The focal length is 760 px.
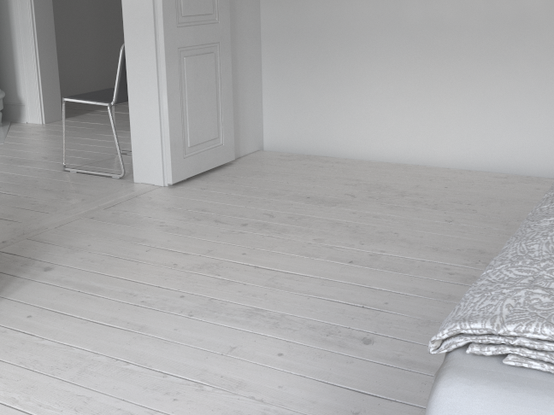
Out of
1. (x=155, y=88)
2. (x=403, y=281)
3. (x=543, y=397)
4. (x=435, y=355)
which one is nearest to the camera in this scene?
(x=543, y=397)

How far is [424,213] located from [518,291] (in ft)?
7.98

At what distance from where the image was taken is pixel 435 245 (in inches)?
128

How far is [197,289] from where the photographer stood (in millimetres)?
2833

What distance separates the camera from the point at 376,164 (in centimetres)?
469

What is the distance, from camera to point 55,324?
2567mm

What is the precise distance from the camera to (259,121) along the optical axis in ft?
16.8

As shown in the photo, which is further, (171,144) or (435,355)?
(171,144)

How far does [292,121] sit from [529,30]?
1606 mm

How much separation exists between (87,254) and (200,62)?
5.12ft

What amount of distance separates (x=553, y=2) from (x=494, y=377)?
136 inches

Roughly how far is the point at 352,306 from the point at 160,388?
800 mm

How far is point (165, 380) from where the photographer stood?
7.19 ft

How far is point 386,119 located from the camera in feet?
15.5

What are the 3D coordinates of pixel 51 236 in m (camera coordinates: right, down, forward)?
(-1.03, 0.14, 3.45)

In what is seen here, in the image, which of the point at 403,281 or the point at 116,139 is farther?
the point at 116,139

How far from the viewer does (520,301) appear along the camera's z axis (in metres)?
1.24

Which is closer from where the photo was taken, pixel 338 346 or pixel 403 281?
pixel 338 346

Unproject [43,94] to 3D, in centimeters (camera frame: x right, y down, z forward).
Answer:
(-198, -96, 630)

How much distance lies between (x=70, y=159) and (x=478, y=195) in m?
2.65

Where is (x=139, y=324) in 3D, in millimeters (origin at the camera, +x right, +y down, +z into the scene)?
(-460, 393, 2548)

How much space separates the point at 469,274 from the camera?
2.93 metres

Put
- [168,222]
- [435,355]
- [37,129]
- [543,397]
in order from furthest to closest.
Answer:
1. [37,129]
2. [168,222]
3. [435,355]
4. [543,397]
